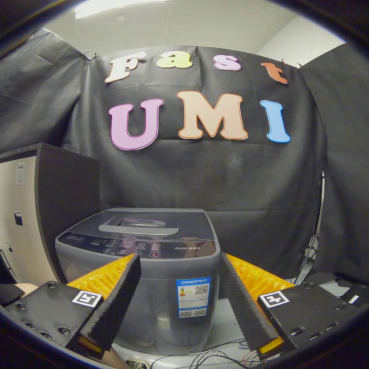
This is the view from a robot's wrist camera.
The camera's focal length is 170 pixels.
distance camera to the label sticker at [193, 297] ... 270 mm.
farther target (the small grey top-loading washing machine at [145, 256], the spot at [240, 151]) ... The spot at [240, 151].
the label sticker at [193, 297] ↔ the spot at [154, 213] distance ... 338 mm.
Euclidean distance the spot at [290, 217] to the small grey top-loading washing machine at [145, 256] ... 813 mm.
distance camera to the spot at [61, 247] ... 267 mm.
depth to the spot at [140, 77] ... 754 mm.
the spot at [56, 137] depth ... 703 mm.
